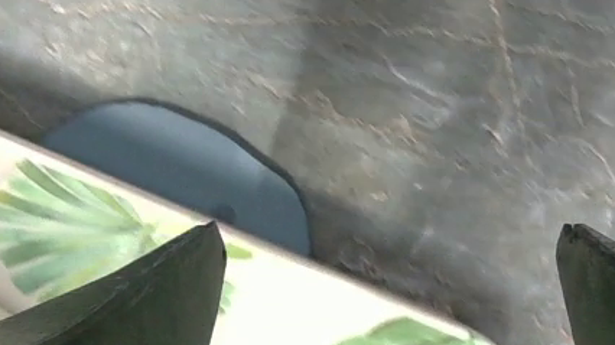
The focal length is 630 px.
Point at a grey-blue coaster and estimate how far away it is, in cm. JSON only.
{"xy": [136, 139], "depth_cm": 16.9}
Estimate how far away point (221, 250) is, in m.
0.147
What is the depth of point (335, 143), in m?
0.174
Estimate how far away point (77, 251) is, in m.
0.179
